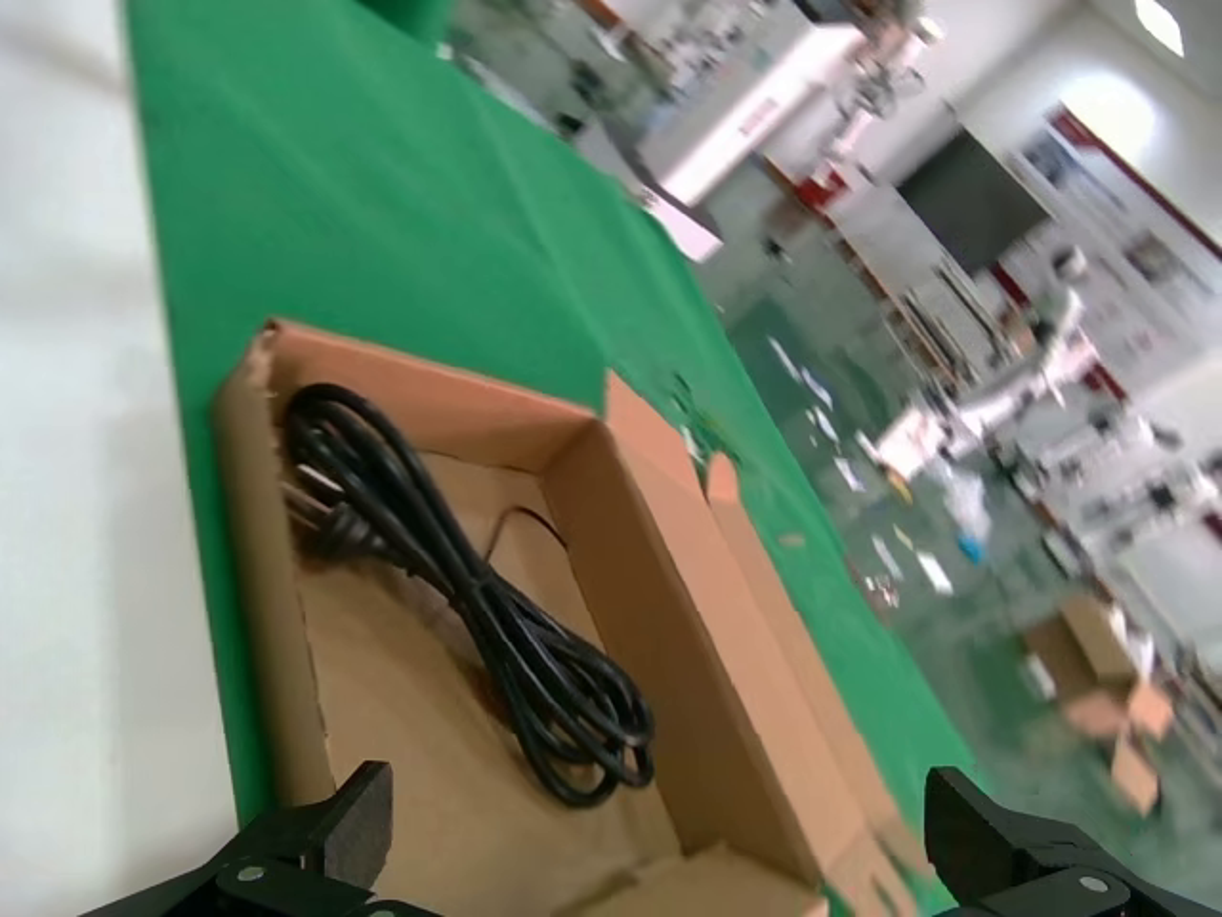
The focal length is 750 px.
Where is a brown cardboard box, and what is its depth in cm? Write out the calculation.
Location: (1104, 698)
Endpoints: (1060, 704), (1128, 659)
Span in the image = √((1128 − 1060)² + (704 − 659)²) = 82 px
Actual span ≈ 36.0 cm
Distance = focal length × actual span ÷ span in the image = 750 × 36.0 ÷ 82 = 329.3 cm
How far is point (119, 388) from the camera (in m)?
0.252
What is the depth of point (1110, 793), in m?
3.281
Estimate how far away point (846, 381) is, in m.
4.436
